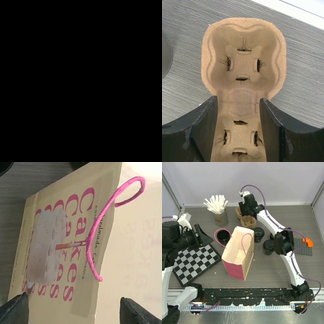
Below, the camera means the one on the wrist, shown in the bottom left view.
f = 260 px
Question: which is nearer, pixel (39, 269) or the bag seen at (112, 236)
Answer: Pretty sure it's the bag seen at (112, 236).

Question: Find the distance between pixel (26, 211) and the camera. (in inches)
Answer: 18.8 in from the camera.

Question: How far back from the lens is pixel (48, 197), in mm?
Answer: Close to 404 mm.

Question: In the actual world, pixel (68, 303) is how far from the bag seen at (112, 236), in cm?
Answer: Approximately 9.0 cm.

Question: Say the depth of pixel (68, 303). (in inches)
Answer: It's 11.2 in away.

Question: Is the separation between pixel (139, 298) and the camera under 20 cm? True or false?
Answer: False

